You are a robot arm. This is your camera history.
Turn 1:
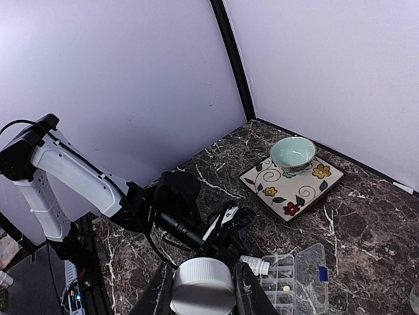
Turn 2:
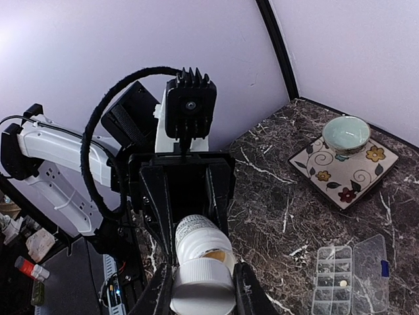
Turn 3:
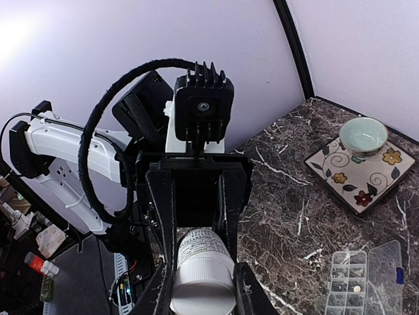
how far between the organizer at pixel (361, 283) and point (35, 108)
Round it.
63 centimetres
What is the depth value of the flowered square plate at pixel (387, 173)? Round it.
39 centimetres
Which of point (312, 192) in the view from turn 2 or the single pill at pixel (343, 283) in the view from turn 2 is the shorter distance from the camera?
the single pill at pixel (343, 283) in the view from turn 2
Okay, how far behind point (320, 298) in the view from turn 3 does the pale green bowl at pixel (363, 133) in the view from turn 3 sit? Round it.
15 centimetres
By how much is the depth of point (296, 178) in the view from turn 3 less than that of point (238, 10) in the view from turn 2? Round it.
9 centimetres
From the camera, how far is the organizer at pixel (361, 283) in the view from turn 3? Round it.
28 centimetres
